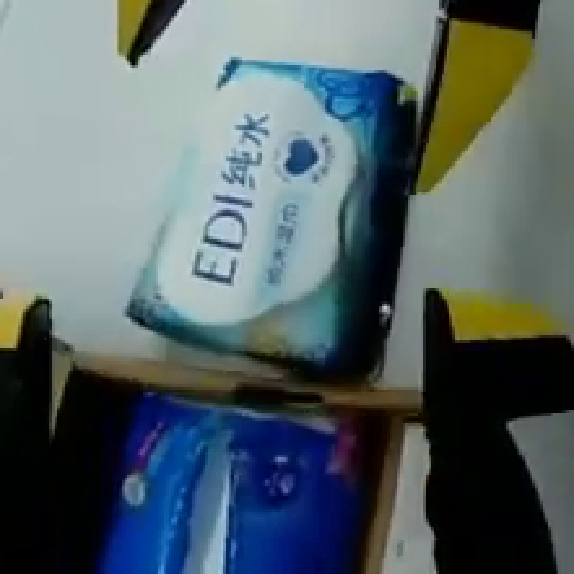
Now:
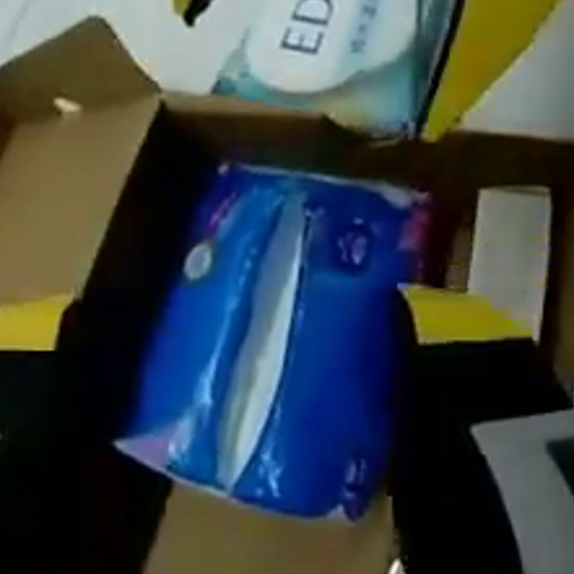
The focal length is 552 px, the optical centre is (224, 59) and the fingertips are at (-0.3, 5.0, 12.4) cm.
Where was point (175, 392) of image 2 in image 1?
out of view
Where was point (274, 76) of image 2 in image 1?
[188, 306]
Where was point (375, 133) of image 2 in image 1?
[298, 359]
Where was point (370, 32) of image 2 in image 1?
[287, 258]
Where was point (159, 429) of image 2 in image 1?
out of view
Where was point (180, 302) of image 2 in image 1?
[123, 525]
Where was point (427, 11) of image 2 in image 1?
[351, 224]
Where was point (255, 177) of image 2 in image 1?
[180, 411]
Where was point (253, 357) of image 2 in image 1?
[196, 570]
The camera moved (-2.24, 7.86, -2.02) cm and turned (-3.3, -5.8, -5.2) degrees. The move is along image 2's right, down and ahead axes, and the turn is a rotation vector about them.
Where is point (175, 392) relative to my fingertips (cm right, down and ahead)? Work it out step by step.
In image 1: out of view, so can't triangulate
Depth ~ 17.0 cm
Right of the camera ~ -1.7 cm
Down from the camera ~ 11.9 cm
Offset = (right, down, depth) - fingertips = (-1.7, 11.9, 17.0) - (-0.3, 5.0, 12.4) = (-1.4, 6.9, 4.6) cm
If I closed now, would that point be between the fingertips? no
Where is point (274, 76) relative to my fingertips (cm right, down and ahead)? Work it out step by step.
In image 1: (188, 306)
Lens distortion: too large to triangulate
Depth ~ 22.9 cm
Right of the camera = (x - centre x) * depth / focal length = (274 - 224) * 22.9 / 552 = 2.1 cm
Down from the camera = (y - centre y) * depth / focal length = (76 - 59) * 22.9 / 552 = 0.7 cm
Offset = (right, down, depth) - fingertips = (2.1, 0.7, 22.9) - (-0.3, 5.0, 12.4) = (2.4, -4.3, 10.5) cm
If I closed now, would that point be between the fingertips? no
